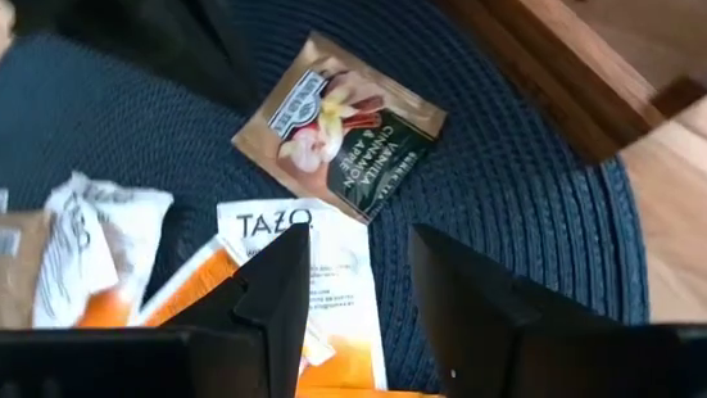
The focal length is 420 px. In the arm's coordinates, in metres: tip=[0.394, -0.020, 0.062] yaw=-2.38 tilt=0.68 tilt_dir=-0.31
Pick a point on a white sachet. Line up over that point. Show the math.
White sachet: pixel (343, 267)
Spot straight below the gripper: (413, 247)
Error right in the image: about -0.027 m
Error up in the image: about -0.008 m
Image right, in the arm's axes = (cos(yaw), sin(yaw)) = (cos(-2.38), sin(-2.38)) = (-0.724, -0.690)
Image up, in the arm's axes = (-sin(yaw), cos(yaw)) = (0.690, -0.724)
Move = error right * image right + error up * image up = -0.027 * (-0.724, -0.690) + (-0.008) * (0.690, -0.724) = (0.014, 0.024) m
Target = tip + move = (0.394, -0.020) + (0.014, 0.024) = (0.408, 0.004) m
Distance to move = sqrt(0.014^2 + 0.024^2) = 0.028 m
Already lined up (within 0.02 m)? 0.028 >= 0.02, so no
